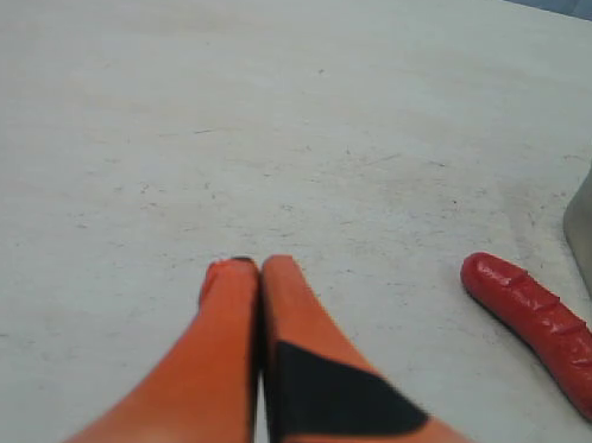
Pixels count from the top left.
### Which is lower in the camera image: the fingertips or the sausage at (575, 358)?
the sausage at (575, 358)

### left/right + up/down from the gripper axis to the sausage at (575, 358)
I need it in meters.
0.150 right / 0.119 down

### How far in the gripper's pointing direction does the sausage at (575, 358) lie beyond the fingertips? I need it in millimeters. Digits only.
125

